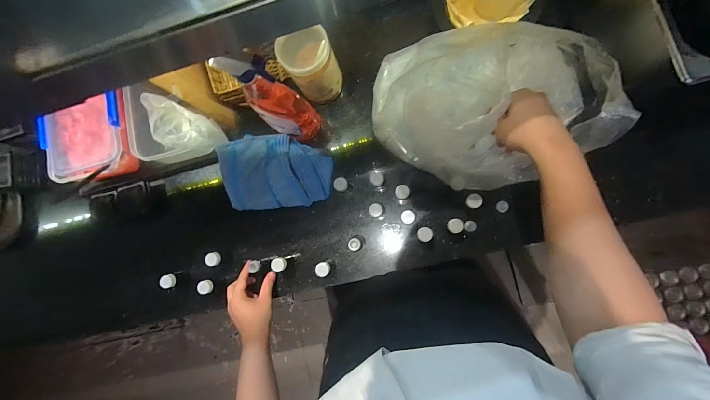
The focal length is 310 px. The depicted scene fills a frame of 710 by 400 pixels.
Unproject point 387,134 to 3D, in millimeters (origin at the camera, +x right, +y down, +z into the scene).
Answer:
(60, -121, 562)

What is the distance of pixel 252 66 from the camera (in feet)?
1.274

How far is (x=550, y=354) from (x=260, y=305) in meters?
0.507

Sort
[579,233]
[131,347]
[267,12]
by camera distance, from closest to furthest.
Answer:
[579,233] < [267,12] < [131,347]

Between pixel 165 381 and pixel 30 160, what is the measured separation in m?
1.439

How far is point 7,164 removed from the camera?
68.4cm

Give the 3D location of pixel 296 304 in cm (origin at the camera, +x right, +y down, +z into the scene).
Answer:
(-28.5, 50.9, 149.7)

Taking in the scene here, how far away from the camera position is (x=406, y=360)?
0.297m

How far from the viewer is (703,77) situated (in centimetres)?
36.7

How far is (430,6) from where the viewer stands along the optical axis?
0.632m

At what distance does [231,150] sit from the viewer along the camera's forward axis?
58.8 cm

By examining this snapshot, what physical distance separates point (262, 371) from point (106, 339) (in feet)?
5.459

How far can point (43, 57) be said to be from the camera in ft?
0.908

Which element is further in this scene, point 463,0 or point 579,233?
point 463,0

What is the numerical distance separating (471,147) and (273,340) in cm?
133.9

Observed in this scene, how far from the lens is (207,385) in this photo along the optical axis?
1756 mm

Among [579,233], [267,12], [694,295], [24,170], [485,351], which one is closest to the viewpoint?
[485,351]

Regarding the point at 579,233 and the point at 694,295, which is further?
the point at 694,295

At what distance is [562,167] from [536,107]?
0.093m

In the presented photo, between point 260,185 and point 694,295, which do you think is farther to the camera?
point 694,295

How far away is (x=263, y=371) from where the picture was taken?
1.644 feet

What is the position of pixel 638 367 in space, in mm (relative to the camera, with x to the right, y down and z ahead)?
(244, 144, 262)

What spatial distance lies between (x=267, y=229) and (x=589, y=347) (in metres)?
0.556
